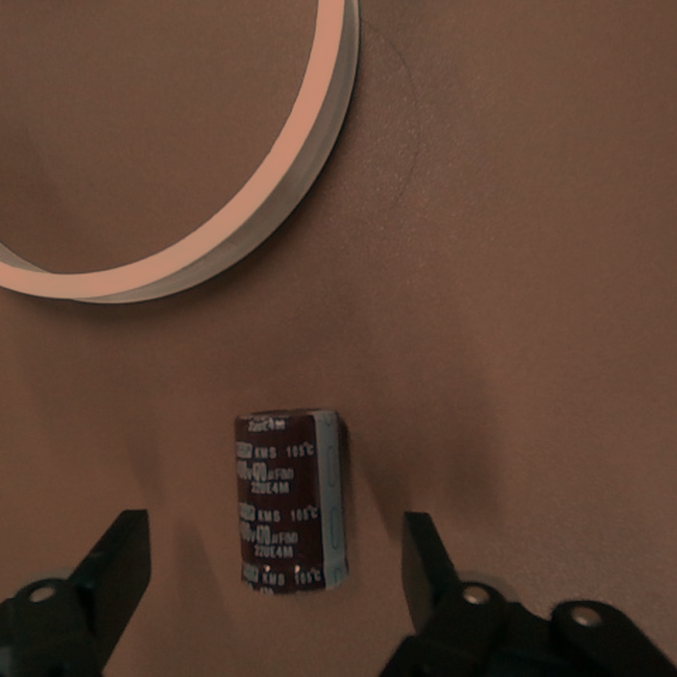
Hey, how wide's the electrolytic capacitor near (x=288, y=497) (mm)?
28 millimetres.
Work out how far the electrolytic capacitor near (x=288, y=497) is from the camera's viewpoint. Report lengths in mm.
137 millimetres.
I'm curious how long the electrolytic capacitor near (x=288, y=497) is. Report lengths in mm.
46 millimetres.
